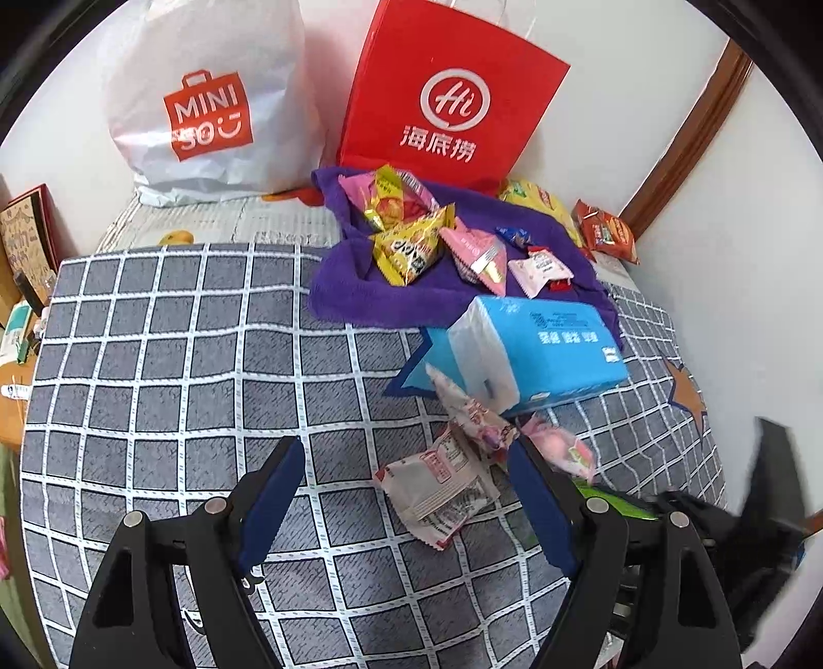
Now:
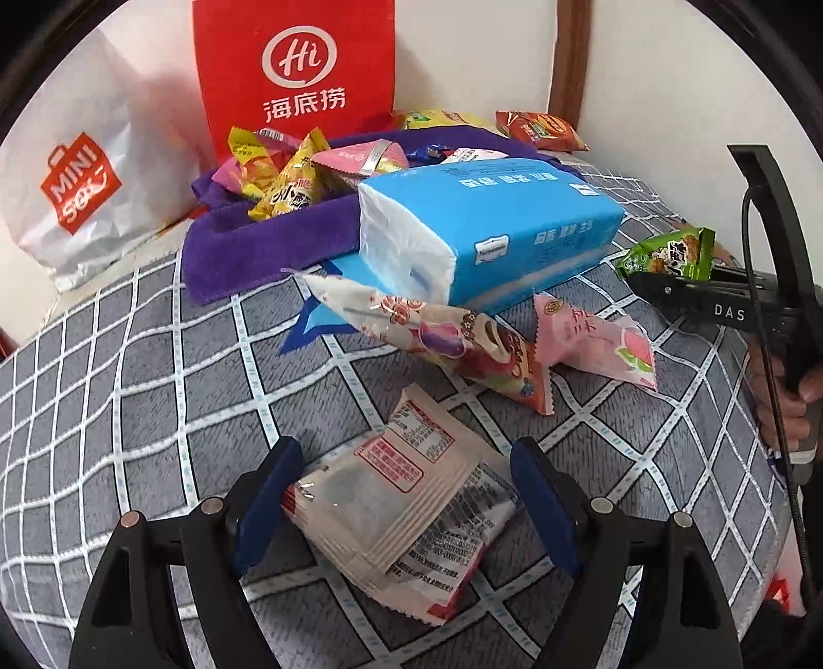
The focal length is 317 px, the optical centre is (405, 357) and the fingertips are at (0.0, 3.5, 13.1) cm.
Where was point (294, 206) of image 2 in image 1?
[412, 267]
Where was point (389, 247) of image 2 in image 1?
[476, 354]
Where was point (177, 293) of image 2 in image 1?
[297, 297]
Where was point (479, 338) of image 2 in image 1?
[507, 441]
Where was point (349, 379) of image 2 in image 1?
[426, 434]
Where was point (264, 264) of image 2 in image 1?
[381, 314]
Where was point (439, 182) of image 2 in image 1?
[527, 328]
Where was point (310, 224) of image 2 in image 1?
[428, 303]
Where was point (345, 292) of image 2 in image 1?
[454, 396]
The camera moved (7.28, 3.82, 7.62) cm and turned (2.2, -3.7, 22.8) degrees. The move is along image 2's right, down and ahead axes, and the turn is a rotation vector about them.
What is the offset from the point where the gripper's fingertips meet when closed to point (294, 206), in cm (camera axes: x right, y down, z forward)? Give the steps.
Same point in image 1: (412, 267)
Lens distortion: too large to triangulate
Depth by eye ≈ 19.7 cm
Right of the camera ≈ -7.9 cm
Down from the camera ≈ -10.7 cm
From the fingertips = (right, down, depth) - fingertips = (-7.9, -10.7, 19.7) - (0.0, 3.5, 13.1) = (-7.9, -14.2, 6.6) cm
Is that point where the fingertips would close? no
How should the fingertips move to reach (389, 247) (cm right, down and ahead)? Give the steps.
Same point in image 1: (476, 354)
Lens distortion: small
With the camera's turn undone = (476, 354) rotated by (-2.2, 3.7, -22.8) degrees = (493, 334)
Shift in x = 493 - 389 = 104 px
Pixels from centre = 493 - 405 = 88 px
Depth = (focal length × move right - pixels from centre × move ahead) / shift = (317 × 7.28 - 88 × 7.62) / 104 = (2307.76 - 670.56) / 104 = 1637.2 / 104 = 15.7 cm
Right of the camera ≈ -0.9 cm
Down from the camera ≈ -5.7 cm
From the fingertips = (right, down, depth) - fingertips = (-0.9, -5.7, 15.7) - (0.0, 3.5, 13.1) = (-0.9, -9.2, 2.6) cm
Is that point where the fingertips would close? no
